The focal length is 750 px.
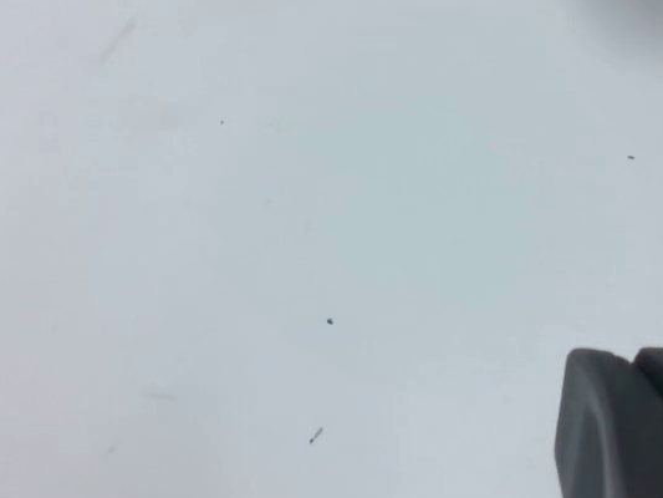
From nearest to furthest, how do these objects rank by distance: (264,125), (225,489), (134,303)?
(225,489)
(134,303)
(264,125)

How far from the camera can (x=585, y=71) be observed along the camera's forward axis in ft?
1.32

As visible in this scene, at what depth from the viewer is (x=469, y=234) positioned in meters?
0.31

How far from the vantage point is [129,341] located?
0.28 m

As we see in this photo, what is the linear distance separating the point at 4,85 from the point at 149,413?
22.9 centimetres

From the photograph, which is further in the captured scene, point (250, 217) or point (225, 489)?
point (250, 217)

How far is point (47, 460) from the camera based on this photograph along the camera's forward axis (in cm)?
24.2

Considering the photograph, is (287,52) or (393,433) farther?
(287,52)

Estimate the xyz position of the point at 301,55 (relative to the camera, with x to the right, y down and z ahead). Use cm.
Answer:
(-1.7, -10.9, 42.5)

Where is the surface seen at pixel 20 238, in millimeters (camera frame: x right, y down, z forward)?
(-129, -4, 315)

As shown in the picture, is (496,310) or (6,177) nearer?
(496,310)

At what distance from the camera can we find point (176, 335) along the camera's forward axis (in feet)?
0.91

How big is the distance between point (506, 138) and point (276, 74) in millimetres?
131

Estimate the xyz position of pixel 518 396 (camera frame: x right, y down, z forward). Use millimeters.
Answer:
(62, 49, 253)

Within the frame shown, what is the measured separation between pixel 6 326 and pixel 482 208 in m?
0.20

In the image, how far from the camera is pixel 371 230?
31.6 centimetres

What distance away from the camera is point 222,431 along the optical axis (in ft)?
0.81

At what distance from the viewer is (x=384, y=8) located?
0.46m

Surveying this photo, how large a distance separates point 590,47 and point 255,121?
192mm

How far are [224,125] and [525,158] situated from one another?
14.6 cm

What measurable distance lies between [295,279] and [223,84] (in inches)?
6.02

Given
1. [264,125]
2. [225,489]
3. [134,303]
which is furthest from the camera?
[264,125]

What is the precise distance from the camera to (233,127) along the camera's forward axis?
37.4 cm
